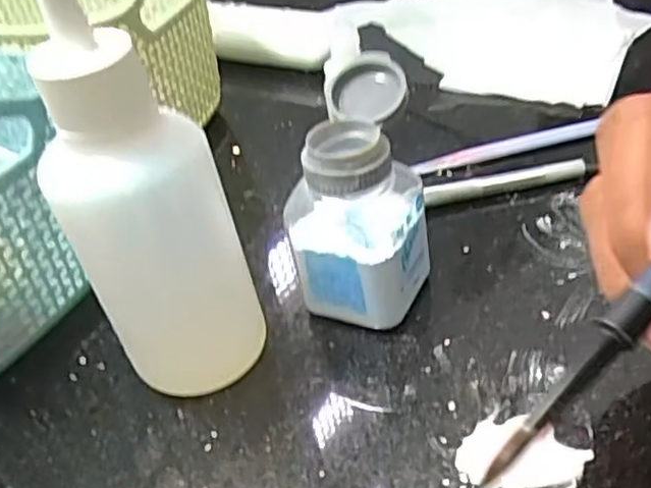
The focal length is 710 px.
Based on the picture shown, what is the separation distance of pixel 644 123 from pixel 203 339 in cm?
15.1

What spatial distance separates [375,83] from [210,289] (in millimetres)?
98

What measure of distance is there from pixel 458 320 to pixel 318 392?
5.9 cm

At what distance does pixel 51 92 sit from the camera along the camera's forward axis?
0.625 feet

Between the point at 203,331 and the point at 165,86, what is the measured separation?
0.156m

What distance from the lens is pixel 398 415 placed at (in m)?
0.229

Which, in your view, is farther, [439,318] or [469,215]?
[469,215]

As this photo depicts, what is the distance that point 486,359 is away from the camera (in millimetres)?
241

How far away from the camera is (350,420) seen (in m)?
0.230

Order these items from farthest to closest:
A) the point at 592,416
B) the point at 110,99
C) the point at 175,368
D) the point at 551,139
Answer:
the point at 551,139 → the point at 175,368 → the point at 592,416 → the point at 110,99

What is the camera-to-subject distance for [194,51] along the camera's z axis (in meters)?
0.366

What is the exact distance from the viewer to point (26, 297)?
0.267 meters

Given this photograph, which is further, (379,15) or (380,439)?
(379,15)

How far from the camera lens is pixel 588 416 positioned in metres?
0.214

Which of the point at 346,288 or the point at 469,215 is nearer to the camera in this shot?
the point at 346,288

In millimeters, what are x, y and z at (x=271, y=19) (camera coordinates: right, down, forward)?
(-32, -142, 468)

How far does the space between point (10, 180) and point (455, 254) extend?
16.2cm

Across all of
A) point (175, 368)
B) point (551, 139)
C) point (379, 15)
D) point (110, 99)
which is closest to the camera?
point (110, 99)

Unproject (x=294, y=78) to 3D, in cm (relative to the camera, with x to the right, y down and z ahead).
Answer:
(-1.7, -10.0, 44.3)

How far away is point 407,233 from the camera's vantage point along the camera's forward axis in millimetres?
246

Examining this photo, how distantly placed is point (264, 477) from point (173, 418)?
42 millimetres

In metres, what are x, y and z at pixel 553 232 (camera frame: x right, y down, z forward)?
(0.096, -0.005, 0.288)

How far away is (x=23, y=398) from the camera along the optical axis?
0.867 ft
